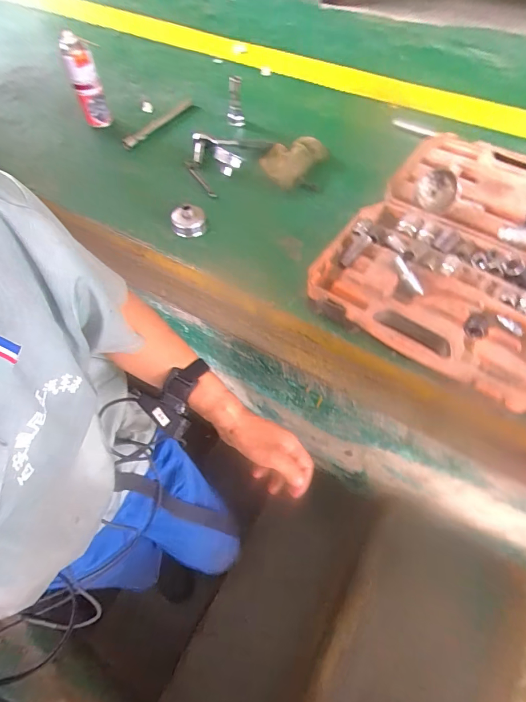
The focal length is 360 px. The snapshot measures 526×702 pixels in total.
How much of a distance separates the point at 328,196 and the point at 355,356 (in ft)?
1.192

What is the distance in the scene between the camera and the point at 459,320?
57.5 centimetres

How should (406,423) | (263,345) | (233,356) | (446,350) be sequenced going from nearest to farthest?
(446,350) → (406,423) → (263,345) → (233,356)

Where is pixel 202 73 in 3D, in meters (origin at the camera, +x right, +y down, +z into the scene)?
(-0.174, -0.791, 1.042)

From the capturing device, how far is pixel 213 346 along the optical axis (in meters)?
0.770

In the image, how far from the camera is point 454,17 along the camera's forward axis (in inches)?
50.29

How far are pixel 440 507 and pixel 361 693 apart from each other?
0.394 metres

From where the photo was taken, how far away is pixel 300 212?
0.776 meters

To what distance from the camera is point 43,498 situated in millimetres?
326

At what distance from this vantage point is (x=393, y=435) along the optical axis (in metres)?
0.643

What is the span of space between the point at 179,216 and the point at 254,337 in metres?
0.288

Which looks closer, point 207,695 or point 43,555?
point 43,555

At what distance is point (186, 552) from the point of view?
2.362 feet

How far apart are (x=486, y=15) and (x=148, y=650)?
233.4 cm

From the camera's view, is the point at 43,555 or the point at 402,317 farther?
the point at 402,317

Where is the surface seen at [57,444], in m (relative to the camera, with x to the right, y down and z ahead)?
(-0.179, 0.081, 0.317)

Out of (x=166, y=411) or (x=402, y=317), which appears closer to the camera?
(x=166, y=411)

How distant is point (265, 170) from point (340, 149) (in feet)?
0.639

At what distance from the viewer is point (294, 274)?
678 mm

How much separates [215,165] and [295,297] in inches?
15.35

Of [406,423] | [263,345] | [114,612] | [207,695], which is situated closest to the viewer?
[406,423]

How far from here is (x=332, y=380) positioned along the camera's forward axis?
2.103ft

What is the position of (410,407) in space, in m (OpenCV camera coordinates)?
(0.247, 0.095, 0.610)
